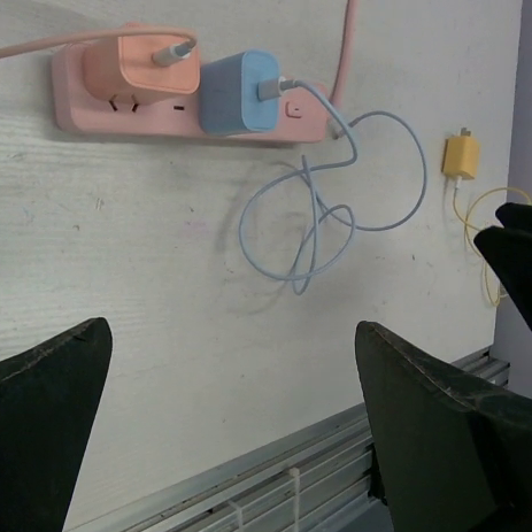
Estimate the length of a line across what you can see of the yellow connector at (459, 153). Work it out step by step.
Real span ≈ 4.1 cm
Edges: (445, 151), (478, 156)
Apparent span = sqrt((478 - 445)^2 + (156 - 151)^2) = 33 px
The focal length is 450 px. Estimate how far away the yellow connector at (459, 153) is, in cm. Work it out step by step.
Distance from the camera = focal length * real span / apparent span = 450 * 4.1 / 33 = 55.9 cm
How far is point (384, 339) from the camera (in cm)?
12.3
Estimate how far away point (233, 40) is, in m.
0.319
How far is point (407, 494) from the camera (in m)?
0.103
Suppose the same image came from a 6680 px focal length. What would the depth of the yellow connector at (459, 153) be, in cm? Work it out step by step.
Distance from the camera = focal length * real span / apparent span = 6680 * 4.1 / 33 = 829.9 cm
